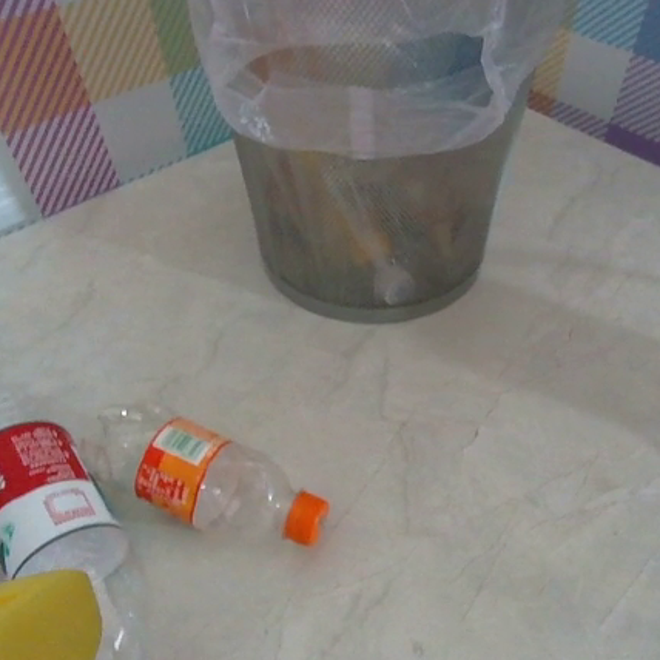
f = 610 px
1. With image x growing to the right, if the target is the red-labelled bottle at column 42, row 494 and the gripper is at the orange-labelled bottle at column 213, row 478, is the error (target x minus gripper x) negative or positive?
Negative.
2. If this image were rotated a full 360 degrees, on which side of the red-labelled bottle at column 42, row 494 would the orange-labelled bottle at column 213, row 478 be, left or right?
Right.
